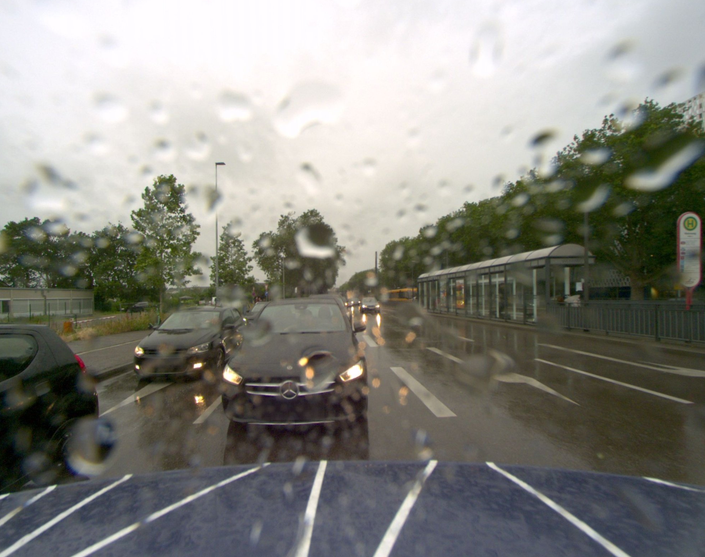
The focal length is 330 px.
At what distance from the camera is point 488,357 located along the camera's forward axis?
8.44 m

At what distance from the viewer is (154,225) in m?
17.3

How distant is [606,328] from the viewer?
10.3 m

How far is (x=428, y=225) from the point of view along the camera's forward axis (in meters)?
70.6

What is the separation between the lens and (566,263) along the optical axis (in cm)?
1288

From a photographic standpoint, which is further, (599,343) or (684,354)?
(599,343)

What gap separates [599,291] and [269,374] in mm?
86704

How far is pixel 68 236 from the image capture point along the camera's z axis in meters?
57.5

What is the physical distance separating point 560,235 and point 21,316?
65196mm

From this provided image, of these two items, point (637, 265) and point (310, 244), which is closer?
point (637, 265)

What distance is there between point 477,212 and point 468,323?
52.0m

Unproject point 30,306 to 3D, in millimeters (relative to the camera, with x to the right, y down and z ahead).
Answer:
(-43107, 3683, 39531)

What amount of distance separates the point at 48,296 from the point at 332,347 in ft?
188

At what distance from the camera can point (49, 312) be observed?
4245 centimetres

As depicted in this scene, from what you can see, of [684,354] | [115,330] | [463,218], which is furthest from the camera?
[463,218]

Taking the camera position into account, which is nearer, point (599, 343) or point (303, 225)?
point (599, 343)

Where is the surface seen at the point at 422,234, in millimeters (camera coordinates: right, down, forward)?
(13949, -8928, 69615)

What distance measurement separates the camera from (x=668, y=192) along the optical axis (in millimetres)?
29863

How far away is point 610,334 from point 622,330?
0.46 metres

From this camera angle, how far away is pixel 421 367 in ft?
24.6

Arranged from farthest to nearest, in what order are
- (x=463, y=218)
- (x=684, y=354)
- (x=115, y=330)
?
(x=463, y=218) → (x=115, y=330) → (x=684, y=354)

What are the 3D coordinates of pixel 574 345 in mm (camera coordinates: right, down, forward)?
(6441, 2009, 10093)

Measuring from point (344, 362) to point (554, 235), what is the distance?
48.3m
